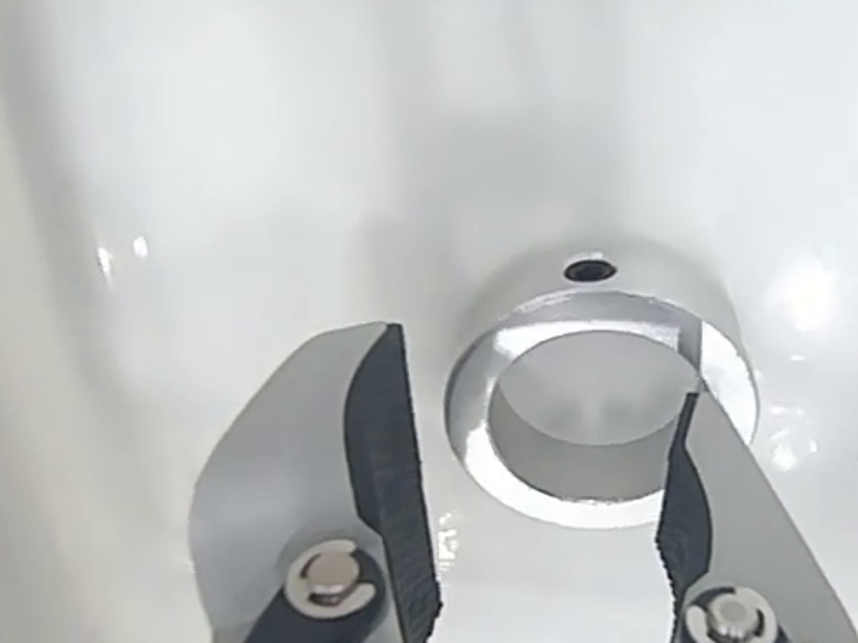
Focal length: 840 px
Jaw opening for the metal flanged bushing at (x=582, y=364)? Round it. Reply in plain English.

Edge to edge, the metal flanged bushing at (x=582, y=364) spans 5 cm.

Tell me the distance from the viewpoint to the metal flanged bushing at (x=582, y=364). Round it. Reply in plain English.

From the lens, the metal flanged bushing at (x=582, y=364) is about 15 cm away.

